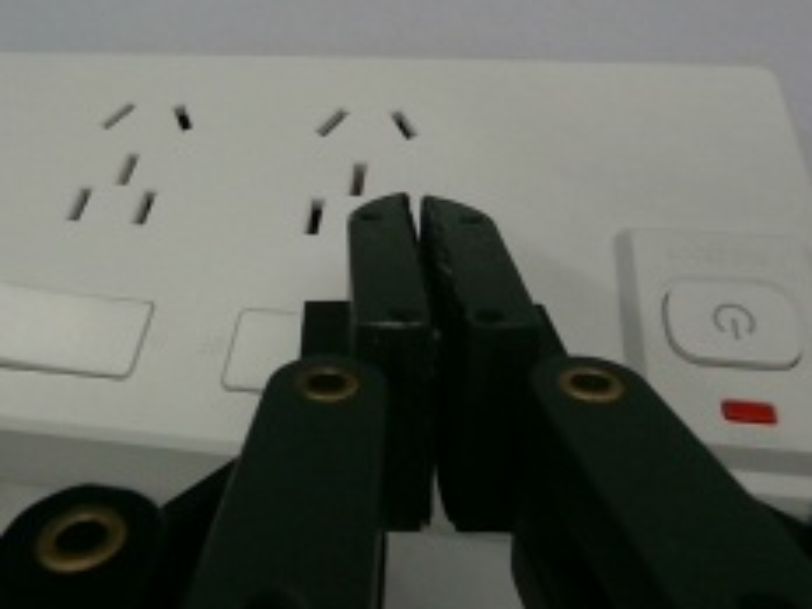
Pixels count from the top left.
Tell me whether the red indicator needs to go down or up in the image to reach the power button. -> Up
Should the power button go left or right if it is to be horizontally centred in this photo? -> Left
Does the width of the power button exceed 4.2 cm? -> No
